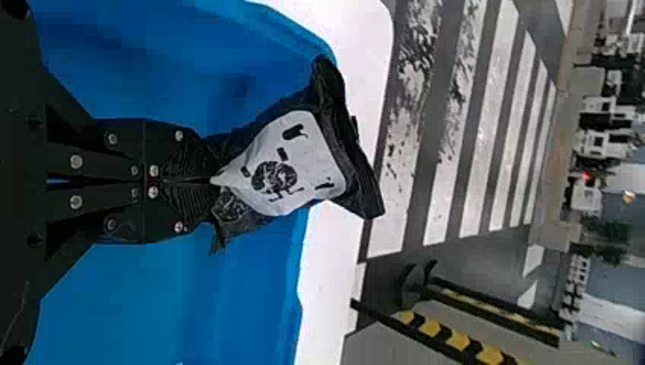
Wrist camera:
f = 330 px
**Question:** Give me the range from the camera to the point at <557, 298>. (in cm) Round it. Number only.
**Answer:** 986

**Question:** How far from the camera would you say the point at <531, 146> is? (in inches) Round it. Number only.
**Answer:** 181

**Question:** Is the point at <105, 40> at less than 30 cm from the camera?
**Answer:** yes

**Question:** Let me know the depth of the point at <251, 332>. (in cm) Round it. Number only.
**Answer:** 27

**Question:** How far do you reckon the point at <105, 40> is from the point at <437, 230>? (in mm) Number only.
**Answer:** 2633

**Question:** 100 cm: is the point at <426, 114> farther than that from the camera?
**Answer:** yes

